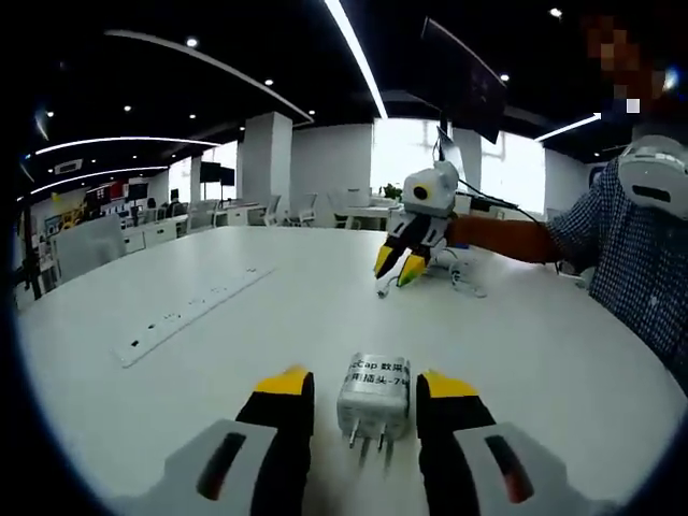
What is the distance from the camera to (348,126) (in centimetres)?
439.7

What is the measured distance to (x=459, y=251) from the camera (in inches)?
21.61

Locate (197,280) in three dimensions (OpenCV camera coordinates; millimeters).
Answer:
(-278, 25, 319)

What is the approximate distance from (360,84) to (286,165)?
86.62 inches

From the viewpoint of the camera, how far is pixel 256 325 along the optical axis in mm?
215

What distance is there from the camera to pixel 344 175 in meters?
4.722

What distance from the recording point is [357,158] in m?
4.568

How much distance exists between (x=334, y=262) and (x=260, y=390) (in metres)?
0.350

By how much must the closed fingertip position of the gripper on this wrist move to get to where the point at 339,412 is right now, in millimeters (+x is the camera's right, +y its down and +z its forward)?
(-7, 24, -27)

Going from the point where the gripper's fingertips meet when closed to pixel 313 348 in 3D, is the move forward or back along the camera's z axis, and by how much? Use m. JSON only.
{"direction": "forward", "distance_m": 0.064}

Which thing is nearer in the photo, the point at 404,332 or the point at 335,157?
the point at 404,332

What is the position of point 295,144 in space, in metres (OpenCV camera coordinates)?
(-1.519, -2.900, 4.738)

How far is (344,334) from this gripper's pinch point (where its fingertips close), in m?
0.088

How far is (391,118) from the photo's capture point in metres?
4.157

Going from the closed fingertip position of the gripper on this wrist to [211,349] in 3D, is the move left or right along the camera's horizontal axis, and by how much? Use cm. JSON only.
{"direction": "left", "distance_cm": 13.4}

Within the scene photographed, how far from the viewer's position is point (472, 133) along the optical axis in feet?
12.470

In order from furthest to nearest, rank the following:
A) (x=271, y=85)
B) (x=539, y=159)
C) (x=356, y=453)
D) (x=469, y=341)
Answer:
(x=539, y=159)
(x=271, y=85)
(x=469, y=341)
(x=356, y=453)

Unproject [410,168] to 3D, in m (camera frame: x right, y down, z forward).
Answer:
(1.105, -2.079, 4.449)

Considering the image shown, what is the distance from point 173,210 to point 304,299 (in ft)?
15.113

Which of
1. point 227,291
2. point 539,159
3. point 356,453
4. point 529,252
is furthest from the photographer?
point 539,159

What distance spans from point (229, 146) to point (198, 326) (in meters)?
5.970

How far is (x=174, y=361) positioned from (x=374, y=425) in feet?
0.588

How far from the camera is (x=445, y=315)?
0.244 metres

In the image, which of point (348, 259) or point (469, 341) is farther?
point (348, 259)

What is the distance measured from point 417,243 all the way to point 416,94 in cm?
58.3

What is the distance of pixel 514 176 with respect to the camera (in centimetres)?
369.8

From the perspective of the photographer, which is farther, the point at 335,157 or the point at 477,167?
the point at 335,157
